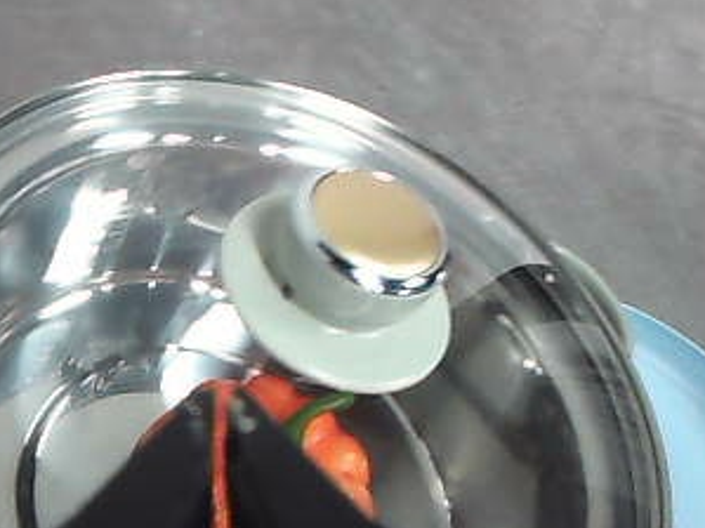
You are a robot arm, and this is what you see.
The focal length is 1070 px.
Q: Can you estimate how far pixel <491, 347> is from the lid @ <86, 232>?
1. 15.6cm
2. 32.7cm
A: 1. 15.6cm
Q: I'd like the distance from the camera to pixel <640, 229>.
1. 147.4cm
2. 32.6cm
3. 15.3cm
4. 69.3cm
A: 4. 69.3cm
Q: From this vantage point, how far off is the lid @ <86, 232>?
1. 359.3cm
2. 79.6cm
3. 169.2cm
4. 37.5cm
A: 4. 37.5cm
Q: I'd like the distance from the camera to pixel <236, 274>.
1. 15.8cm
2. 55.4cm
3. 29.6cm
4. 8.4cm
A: 3. 29.6cm
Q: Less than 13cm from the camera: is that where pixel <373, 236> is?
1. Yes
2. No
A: 2. No
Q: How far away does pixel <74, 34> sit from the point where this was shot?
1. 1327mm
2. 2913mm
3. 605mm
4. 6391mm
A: 3. 605mm
